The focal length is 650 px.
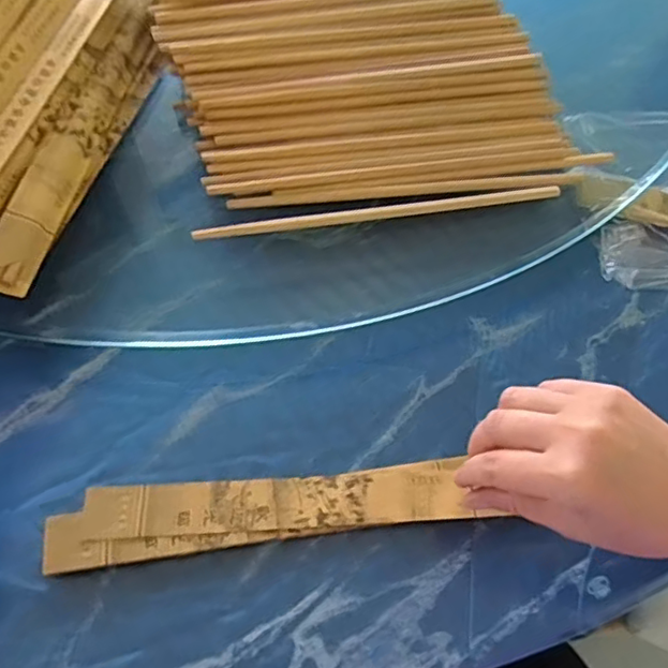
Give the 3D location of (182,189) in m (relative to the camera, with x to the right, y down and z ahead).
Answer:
(-0.102, -0.100, 0.493)

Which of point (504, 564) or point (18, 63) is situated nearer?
point (504, 564)

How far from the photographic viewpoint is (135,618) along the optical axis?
1.199 ft

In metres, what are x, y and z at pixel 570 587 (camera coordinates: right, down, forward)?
(0.141, 0.151, 0.360)

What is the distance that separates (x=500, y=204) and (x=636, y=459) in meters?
0.256

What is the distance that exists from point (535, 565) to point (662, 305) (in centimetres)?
22.1

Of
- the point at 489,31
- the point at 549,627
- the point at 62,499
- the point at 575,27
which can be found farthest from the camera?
the point at 575,27

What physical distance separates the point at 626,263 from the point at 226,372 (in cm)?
29.7

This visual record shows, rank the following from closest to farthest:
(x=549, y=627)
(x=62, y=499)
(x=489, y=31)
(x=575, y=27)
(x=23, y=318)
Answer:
(x=549, y=627) → (x=62, y=499) → (x=23, y=318) → (x=489, y=31) → (x=575, y=27)

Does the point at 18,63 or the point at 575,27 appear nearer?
the point at 18,63

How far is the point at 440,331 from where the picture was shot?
0.452 m

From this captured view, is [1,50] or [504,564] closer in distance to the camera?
[504,564]

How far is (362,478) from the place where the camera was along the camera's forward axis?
38.6 cm

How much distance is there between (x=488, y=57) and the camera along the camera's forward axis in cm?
49.3

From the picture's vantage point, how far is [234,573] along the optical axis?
37.4 cm

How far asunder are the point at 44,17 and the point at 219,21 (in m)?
0.110

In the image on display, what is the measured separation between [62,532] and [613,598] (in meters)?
0.317

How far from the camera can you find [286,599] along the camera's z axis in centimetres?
36.7

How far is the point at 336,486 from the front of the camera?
384mm

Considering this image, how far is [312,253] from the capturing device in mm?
486

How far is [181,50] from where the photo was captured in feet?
1.568

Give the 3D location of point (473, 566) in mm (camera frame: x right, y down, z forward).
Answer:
(84, 139, 370)

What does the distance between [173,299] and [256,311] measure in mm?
54
